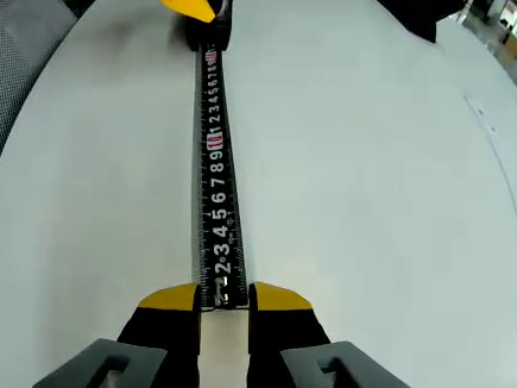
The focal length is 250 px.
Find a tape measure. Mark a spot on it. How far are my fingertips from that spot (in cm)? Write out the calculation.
Where the fingertips would meet: pixel (233, 274), depth ≈ 12.5 cm
Tape measure: pixel (220, 245), depth ≈ 12.0 cm
Ahead = object depth − fingertip depth = 12.0 − 12.5 = -0.5 cm
Right of the fingertips ≈ -0.7 cm
Down from the fingertips ≈ -1.9 cm
Distance = √(ahead² + right² + down²) = √((-0.5)² + (-0.7)² + (-1.9)²) = 2.1 cm
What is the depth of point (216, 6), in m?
0.19
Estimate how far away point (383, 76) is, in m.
0.23
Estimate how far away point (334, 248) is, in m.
0.14
